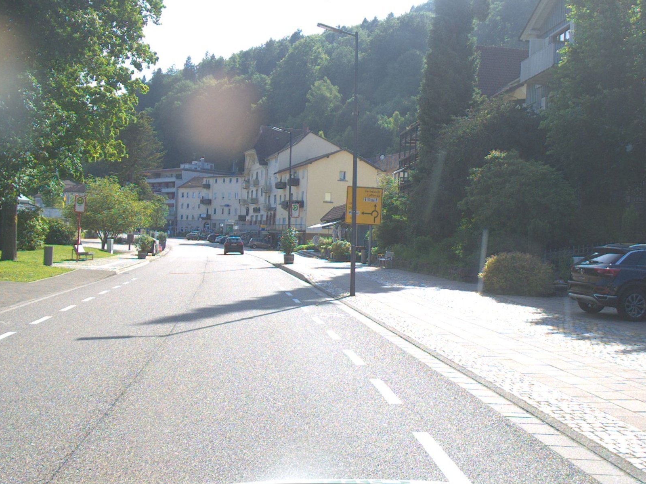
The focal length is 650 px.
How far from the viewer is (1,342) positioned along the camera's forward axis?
31.7 feet

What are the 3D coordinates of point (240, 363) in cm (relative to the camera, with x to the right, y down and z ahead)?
(-103, 145, 815)

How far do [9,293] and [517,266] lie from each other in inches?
555

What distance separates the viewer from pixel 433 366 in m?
8.03

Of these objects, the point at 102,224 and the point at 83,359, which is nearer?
the point at 83,359

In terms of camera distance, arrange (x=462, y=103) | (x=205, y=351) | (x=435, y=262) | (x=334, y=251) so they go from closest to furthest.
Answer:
(x=205, y=351), (x=435, y=262), (x=462, y=103), (x=334, y=251)

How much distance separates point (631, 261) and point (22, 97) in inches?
712

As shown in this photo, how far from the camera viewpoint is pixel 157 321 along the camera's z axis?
12270mm

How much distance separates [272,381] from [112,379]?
1.75 meters

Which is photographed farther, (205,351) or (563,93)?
(563,93)

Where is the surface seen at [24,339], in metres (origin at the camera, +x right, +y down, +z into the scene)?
(-4.53, 1.41, 9.90)

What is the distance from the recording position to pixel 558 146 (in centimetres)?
2582

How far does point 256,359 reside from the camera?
8408 mm

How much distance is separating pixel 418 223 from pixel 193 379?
2409 cm

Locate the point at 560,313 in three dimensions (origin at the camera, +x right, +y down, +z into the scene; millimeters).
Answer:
(5337, 1525, 14647)

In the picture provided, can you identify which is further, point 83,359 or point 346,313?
point 346,313

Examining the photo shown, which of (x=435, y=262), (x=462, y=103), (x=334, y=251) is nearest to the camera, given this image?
(x=435, y=262)

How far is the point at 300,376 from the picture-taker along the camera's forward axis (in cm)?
746

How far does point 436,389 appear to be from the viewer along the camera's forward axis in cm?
676

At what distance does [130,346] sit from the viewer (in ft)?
30.7

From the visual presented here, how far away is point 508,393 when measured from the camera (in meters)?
6.57

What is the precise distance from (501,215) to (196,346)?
1728 cm

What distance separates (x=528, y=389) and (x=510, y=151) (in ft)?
77.7
